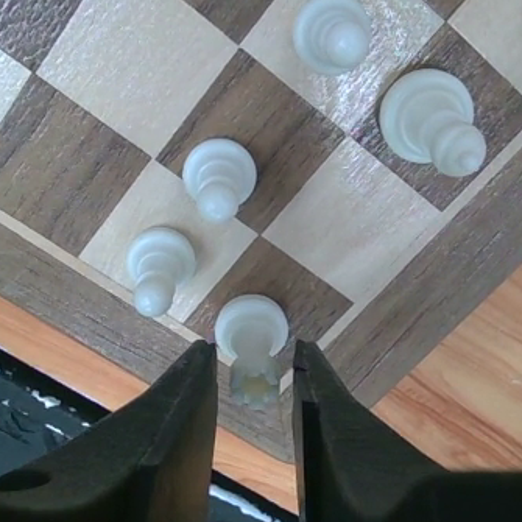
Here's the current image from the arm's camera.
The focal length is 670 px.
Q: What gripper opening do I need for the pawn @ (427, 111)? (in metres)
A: 0.019 metres.
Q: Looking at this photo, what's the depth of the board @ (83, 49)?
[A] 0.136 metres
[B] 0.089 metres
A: A
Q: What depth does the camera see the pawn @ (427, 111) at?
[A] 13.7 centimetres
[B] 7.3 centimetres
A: A
